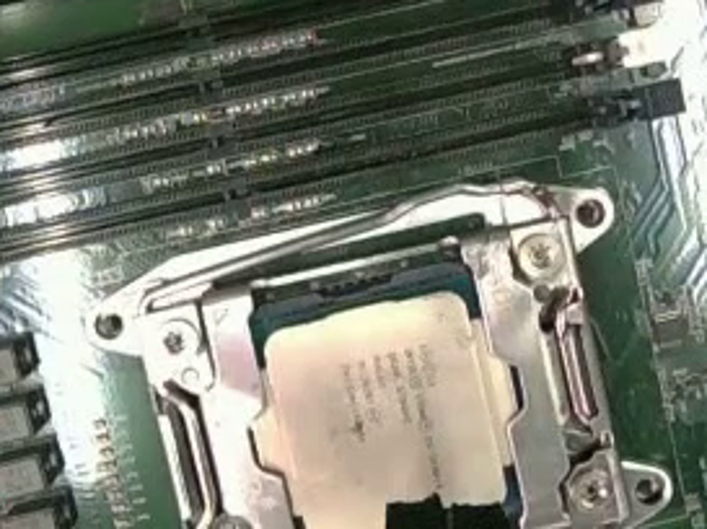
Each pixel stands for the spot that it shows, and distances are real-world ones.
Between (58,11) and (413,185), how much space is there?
2.95 inches

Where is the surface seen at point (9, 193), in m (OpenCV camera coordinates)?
(-0.065, -0.014, 0.195)

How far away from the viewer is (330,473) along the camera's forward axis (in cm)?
19.8

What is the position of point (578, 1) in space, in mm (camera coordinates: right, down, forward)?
(43, -50, 189)

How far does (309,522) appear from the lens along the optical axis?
0.199 meters

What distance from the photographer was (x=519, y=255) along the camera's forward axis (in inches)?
7.69

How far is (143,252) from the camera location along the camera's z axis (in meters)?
0.199

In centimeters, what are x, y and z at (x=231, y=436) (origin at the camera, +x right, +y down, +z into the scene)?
(-2.3, 3.2, 19.8)

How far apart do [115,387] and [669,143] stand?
118mm

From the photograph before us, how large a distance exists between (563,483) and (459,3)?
94 millimetres

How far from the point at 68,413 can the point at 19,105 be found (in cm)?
6.0

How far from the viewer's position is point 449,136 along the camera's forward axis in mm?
196

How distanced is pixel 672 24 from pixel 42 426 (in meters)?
0.145

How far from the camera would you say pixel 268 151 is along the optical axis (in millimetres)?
195

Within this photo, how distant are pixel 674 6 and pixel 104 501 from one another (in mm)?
147

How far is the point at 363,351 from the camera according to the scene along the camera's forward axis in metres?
0.195

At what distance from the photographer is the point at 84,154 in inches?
7.66

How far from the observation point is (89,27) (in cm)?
19.2
